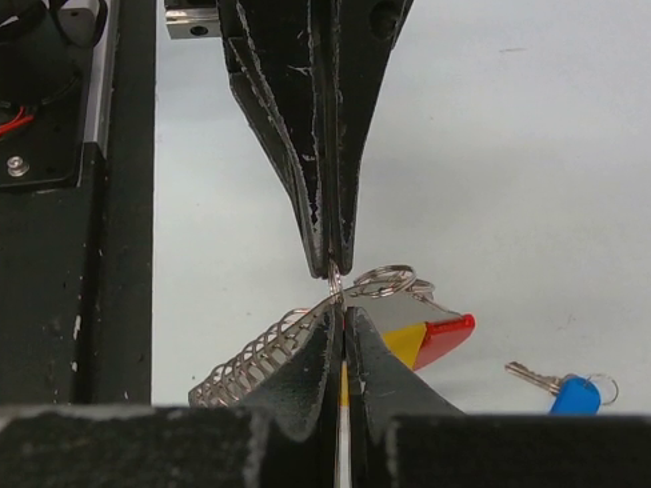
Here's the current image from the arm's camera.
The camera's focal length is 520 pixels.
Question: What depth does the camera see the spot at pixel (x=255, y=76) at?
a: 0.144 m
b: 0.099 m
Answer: a: 0.144 m

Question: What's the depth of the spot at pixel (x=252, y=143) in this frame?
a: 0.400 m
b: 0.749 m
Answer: a: 0.400 m

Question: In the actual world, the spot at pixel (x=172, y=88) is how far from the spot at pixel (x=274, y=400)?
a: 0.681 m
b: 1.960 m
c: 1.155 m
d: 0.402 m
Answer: d: 0.402 m

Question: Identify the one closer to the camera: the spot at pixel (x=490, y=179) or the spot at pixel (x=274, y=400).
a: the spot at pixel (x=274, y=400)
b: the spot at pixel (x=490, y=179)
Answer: a: the spot at pixel (x=274, y=400)

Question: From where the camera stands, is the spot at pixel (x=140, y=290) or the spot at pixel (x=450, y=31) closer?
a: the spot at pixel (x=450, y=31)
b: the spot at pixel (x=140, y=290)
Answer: b: the spot at pixel (x=140, y=290)

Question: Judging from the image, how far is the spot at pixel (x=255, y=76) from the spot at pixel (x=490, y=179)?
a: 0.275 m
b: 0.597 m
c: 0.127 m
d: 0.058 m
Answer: a: 0.275 m

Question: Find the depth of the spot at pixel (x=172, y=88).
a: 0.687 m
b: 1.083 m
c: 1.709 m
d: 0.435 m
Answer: d: 0.435 m

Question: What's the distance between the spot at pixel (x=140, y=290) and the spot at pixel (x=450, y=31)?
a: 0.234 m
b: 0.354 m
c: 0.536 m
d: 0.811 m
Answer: b: 0.354 m

